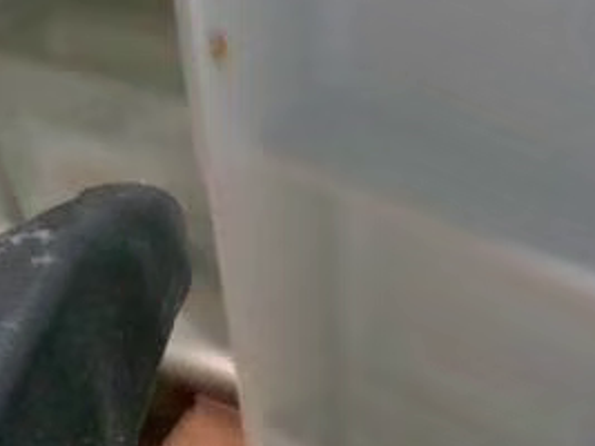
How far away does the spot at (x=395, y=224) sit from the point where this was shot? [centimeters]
Around 43.5 centimeters.
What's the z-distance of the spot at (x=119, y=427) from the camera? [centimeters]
Its depth is about 8.7 centimeters.
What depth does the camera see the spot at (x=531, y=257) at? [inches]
It's about 15.3 inches away.
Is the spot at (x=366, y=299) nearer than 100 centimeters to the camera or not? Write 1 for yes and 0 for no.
1
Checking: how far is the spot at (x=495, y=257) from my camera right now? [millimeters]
I'd say 408 millimeters.
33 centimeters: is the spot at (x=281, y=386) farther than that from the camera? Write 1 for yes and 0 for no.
1
